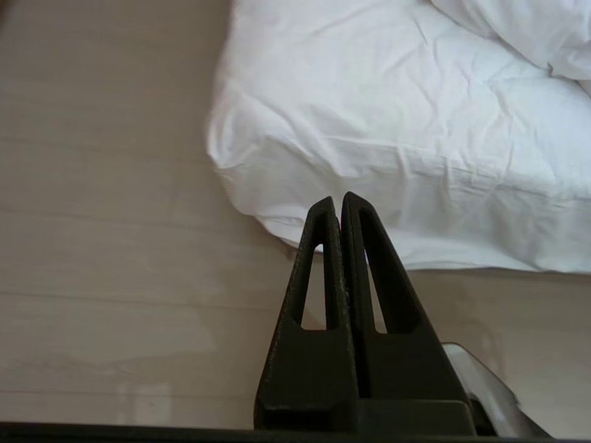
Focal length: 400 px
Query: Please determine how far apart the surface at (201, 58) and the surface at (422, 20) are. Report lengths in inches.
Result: 32.3
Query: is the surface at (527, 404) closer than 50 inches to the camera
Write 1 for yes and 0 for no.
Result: 1
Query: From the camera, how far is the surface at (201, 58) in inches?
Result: 49.3
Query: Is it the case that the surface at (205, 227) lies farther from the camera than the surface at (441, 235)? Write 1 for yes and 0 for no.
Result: 1
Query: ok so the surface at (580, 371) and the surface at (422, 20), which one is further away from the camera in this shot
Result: surface at (580, 371)
